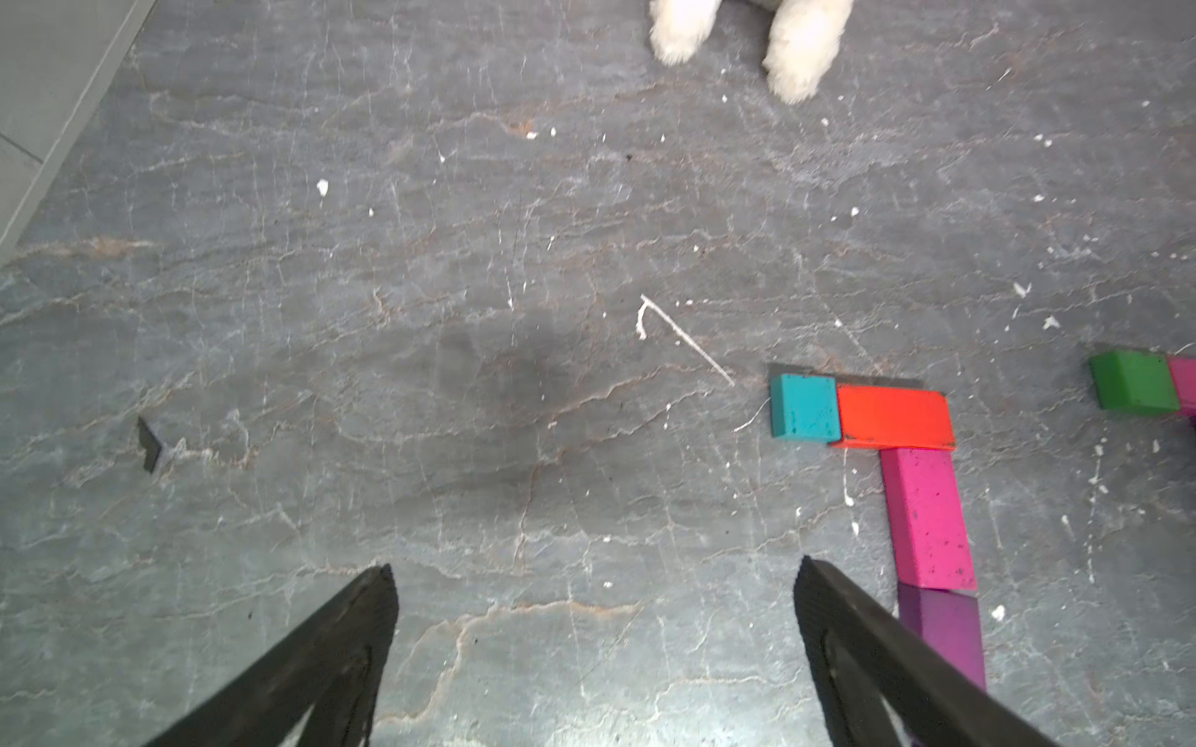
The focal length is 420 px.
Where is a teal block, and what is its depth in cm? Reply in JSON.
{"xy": [803, 398], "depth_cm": 21.7}
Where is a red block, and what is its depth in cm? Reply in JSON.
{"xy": [891, 418], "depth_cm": 21.7}
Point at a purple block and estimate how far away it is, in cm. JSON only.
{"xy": [940, 615], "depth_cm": 19.2}
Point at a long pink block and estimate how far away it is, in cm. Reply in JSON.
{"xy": [928, 527], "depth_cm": 20.3}
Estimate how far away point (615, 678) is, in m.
0.188
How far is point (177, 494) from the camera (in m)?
0.199
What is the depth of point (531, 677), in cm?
18.6
